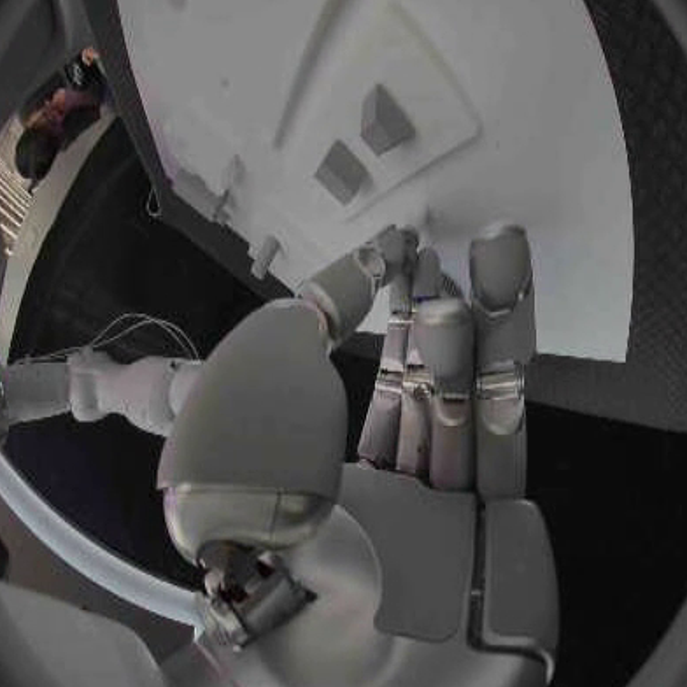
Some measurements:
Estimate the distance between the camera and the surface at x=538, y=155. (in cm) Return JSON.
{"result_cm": 6.4}
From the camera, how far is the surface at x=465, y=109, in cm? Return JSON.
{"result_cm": 6.5}
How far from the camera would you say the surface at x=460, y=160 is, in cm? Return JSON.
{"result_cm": 8.9}
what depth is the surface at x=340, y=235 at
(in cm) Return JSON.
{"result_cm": 19.1}
